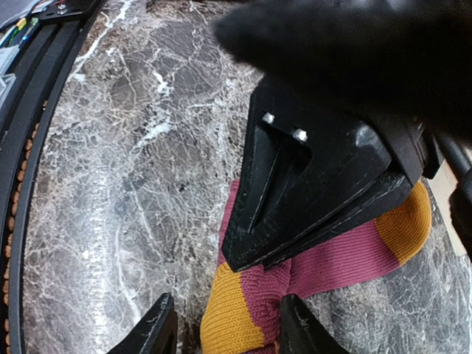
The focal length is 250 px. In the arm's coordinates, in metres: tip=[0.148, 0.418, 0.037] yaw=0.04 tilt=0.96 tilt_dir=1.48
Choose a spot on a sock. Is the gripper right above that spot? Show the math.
Sock: pixel (241, 317)
Spot straight below the gripper: (229, 305)
Offset right in the picture ~ 0.004 m
Offset up in the picture ~ -0.004 m
Picture right, in the arm's axes = (cos(yaw), sin(yaw)) = (cos(0.04), sin(0.04)) = (0.999, 0.040)
Picture up, in the arm's axes = (-sin(yaw), cos(yaw)) = (-0.040, 0.999)
Move = offset right * picture right + offset up * picture up = 0.004 * (0.999, 0.040) + (-0.004) * (-0.040, 0.999) = (0.004, -0.004) m
Target = tip + move = (0.148, 0.418) + (0.004, -0.004) = (0.152, 0.414) m
Distance to move = sqrt(0.004**2 + (-0.004)**2) = 0.006 m
Lined up (within 0.02 m)? 0.006 < 0.02, so yes
